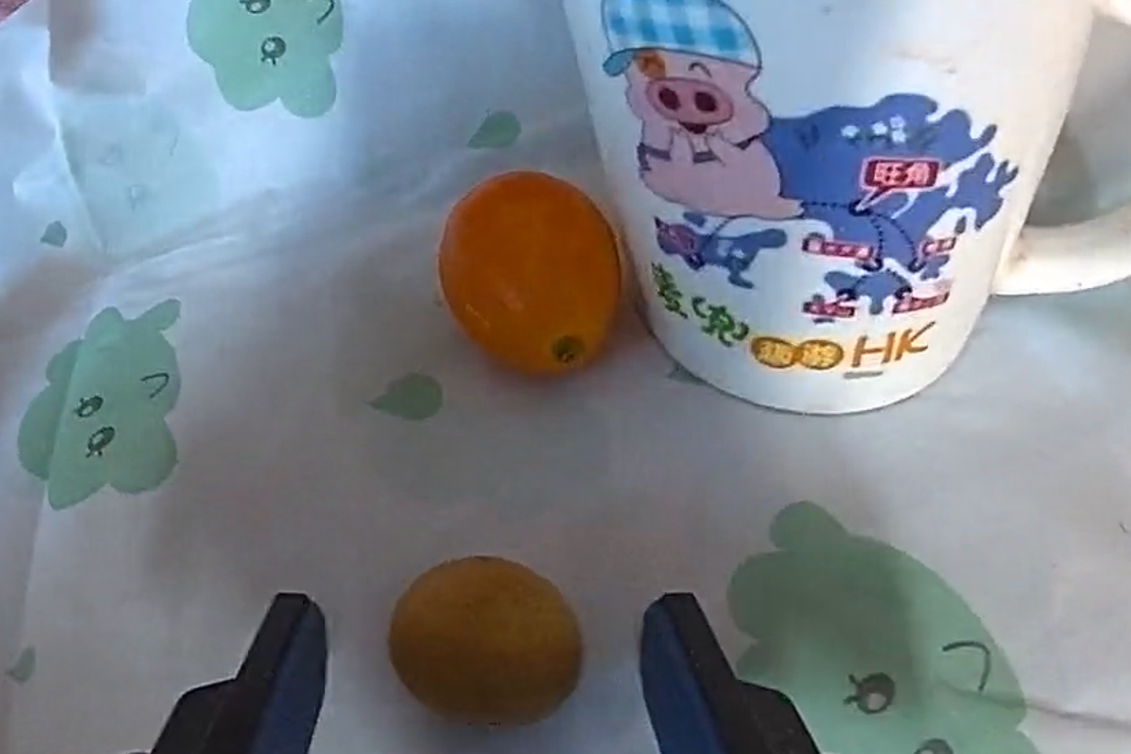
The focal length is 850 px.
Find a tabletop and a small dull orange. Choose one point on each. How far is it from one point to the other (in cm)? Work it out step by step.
Tabletop: at (1086, 553), depth ≈ 11.6 cm
Small dull orange: at (485, 642), depth ≈ 11.2 cm
Offset in the image plane ≈ 10.4 cm
Depth offset = 11.6 - 11.2 = 0.4 cm
Straight-line distance = √(offset in the image plane² + depth offset²) = √(10.4² + 0.4²) = 10.4 cm
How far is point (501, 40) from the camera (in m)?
0.206
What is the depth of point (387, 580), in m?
0.142
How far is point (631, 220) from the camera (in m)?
0.143
